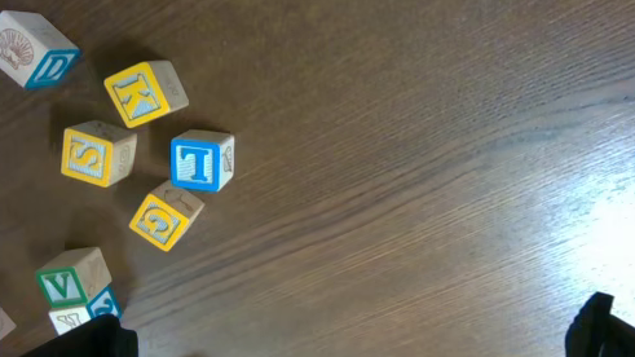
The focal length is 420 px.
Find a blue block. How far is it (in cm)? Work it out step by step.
Location: (58, 60)
Edge pixels: (36, 88), (67, 49)
Apparent size = √((67 − 36)² + (88 − 49)²) = 50 px
Actual size ≈ 3.1 cm
Depth = focal length × actual size / apparent size = 420 × 3.1 / 50 = 26.0 cm
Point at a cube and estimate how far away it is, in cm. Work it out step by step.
Location: (98, 144)
Edge pixels: (90, 183), (105, 123)
Apparent size = √((105 − 90)² + (183 − 123)²) = 62 px
Actual size ≈ 4.0 cm
Depth = focal length × actual size / apparent size = 420 × 4.0 / 62 = 27.1 cm
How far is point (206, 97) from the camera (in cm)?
27.1
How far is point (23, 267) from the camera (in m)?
0.32
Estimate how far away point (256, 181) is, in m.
0.29
